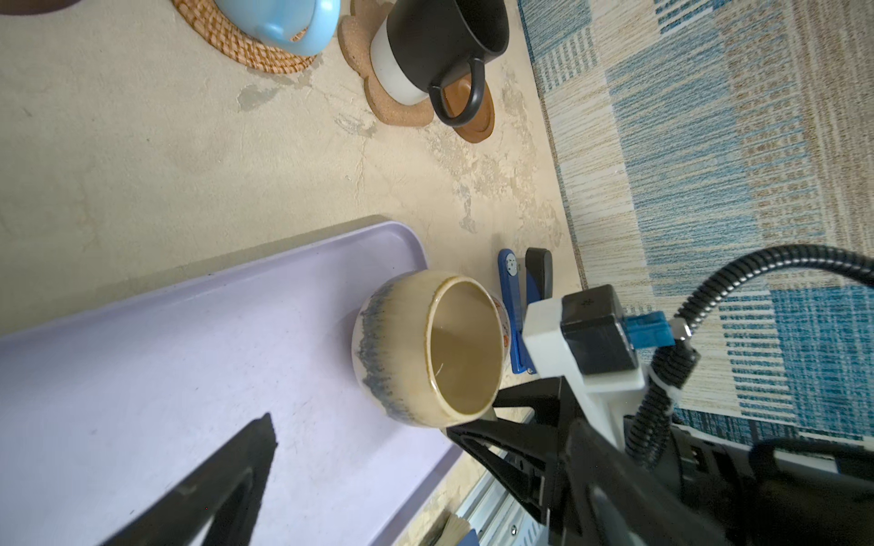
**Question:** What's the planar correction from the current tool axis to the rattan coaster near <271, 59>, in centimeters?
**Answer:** Left by 10.6 centimeters, then up by 11.3 centimeters.

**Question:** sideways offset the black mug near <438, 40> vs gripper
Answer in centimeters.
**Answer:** Right by 1.9 centimeters.

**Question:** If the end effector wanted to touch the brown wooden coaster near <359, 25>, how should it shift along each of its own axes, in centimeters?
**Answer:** Left by 5.2 centimeters, then up by 14.7 centimeters, then forward by 29.2 centimeters.

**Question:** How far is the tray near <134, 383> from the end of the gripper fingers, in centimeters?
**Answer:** 15.8 centimeters.

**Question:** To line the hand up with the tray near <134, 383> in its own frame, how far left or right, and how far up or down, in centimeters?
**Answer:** Left by 14.4 centimeters, then down by 3.4 centimeters.

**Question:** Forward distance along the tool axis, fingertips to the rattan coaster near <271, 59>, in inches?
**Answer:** 8.1 inches.

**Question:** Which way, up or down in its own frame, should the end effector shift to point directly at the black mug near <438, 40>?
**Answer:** Up.

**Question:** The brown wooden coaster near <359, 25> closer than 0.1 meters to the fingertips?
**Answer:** No.

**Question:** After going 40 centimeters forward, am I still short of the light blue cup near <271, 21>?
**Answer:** No.

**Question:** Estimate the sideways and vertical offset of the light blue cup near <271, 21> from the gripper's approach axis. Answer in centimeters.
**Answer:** Left by 9.2 centimeters, then up by 13.0 centimeters.

